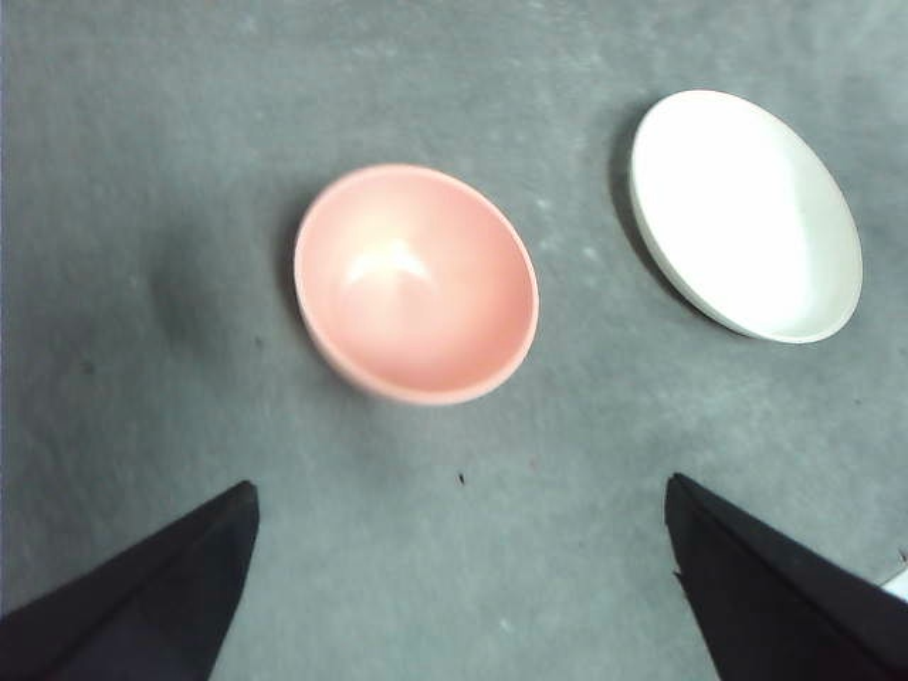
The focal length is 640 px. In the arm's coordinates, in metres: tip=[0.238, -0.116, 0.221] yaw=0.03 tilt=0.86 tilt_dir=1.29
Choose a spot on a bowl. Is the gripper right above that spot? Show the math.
Bowl: at (414, 275)
Going straight down, the gripper lands at: (319, 588)
Offset right in the image ≈ 0.034 m
Offset up in the image ≈ 0.160 m
Image right, in the arm's axes = (cos(yaw), sin(yaw)) = (cos(0.03), sin(0.03)) = (1.000, 0.030)
Image up, in the arm's axes = (-sin(yaw), cos(yaw)) = (-0.030, 1.000)
Move = offset right * image right + offset up * image up = 0.034 * (1.000, 0.030) + 0.160 * (-0.030, 1.000) = (0.029, 0.161) m
Target = tip + move = (0.238, -0.116) + (0.029, 0.161) = (0.267, 0.045) m
Distance to move = sqrt(0.029^2 + 0.161^2) = 0.164 m
Lined up (within 0.02 m)? 0.164 >= 0.02, so no
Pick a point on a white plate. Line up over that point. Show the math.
White plate: at (745, 220)
Going straight down, the gripper lands at: (319, 588)
Offset right in the image ≈ 0.292 m
Offset up in the image ≈ 0.265 m
Image right, in the arm's axes = (cos(yaw), sin(yaw)) = (cos(0.03), sin(0.03)) = (1.000, 0.030)
Image up, in the arm's axes = (-sin(yaw), cos(yaw)) = (-0.030, 1.000)
Move = offset right * image right + offset up * image up = 0.292 * (1.000, 0.030) + 0.265 * (-0.030, 1.000) = (0.284, 0.274) m
Target = tip + move = (0.238, -0.116) + (0.284, 0.274) = (0.522, 0.158) m
Distance to move = sqrt(0.284^2 + 0.274^2) = 0.395 m
Lined up to begin with (within 0.02 m)? 0.395 >= 0.02, so no
